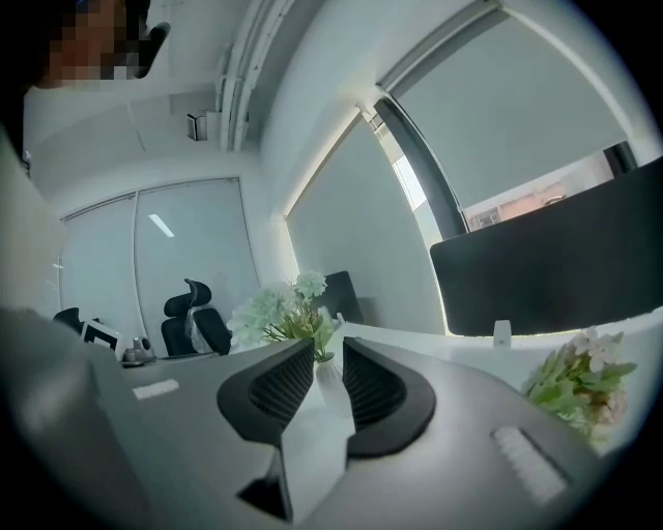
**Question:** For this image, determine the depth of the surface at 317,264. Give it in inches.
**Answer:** About 47.4 in from the camera.

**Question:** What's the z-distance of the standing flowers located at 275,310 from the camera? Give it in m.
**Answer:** About 0.183 m.

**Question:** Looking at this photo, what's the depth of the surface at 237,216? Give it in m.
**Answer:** The surface at 237,216 sits about 1.427 m away.

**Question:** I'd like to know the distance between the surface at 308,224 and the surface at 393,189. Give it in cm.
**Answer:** Best guess: 75.9 cm.

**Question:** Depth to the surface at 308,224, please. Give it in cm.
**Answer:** The camera is 119.7 cm from the surface at 308,224.

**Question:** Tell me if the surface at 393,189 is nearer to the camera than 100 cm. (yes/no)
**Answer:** yes

